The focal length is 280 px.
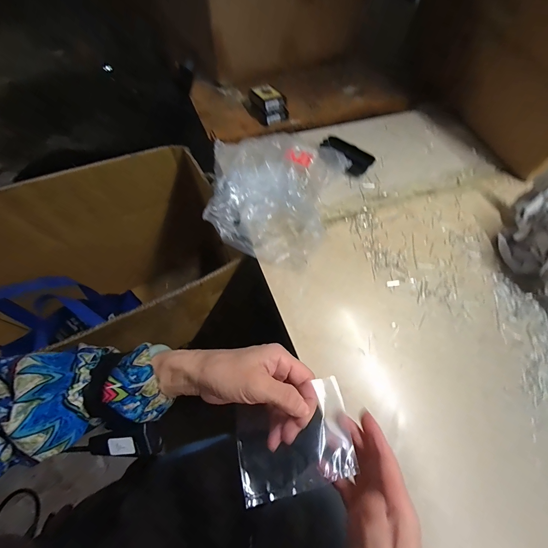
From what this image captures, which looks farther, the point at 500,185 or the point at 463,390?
the point at 500,185

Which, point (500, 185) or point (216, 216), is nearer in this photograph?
point (216, 216)

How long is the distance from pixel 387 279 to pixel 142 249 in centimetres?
67.4

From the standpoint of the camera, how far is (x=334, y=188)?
0.534 meters

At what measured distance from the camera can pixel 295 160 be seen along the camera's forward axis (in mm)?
514

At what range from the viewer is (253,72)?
675 mm

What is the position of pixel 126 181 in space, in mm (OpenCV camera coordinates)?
(-336, -212, 636)

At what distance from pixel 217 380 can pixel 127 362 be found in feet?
0.295

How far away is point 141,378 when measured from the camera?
0.839 ft

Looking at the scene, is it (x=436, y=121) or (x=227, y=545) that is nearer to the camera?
(x=227, y=545)

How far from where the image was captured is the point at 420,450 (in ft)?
1.078

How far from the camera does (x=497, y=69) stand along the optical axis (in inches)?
21.68

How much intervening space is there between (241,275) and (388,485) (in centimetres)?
61.0

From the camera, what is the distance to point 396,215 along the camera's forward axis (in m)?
0.512

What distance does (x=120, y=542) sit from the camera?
327 mm

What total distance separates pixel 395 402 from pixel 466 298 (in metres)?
0.204

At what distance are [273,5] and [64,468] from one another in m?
1.342

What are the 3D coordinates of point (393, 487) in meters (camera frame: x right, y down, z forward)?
(0.095, 0.170, 0.222)

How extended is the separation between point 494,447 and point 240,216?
0.459 meters

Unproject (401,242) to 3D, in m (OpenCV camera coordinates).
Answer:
(0.217, -0.054, 0.478)

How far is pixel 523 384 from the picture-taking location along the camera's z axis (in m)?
0.370

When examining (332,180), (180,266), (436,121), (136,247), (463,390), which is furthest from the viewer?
(180,266)

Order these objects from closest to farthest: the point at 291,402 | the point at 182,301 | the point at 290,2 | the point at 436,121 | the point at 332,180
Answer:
the point at 291,402
the point at 182,301
the point at 332,180
the point at 290,2
the point at 436,121
